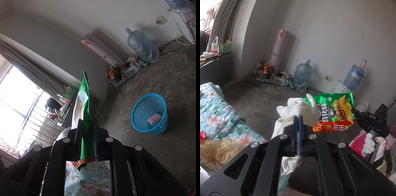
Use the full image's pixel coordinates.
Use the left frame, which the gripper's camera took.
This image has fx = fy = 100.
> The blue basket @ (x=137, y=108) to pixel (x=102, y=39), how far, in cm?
115 cm
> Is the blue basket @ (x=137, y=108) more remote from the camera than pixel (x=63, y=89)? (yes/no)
no
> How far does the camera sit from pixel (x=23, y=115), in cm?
203 cm
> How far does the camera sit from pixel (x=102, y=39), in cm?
123 cm
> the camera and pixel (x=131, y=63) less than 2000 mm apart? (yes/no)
yes
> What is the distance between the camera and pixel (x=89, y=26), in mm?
1096 mm
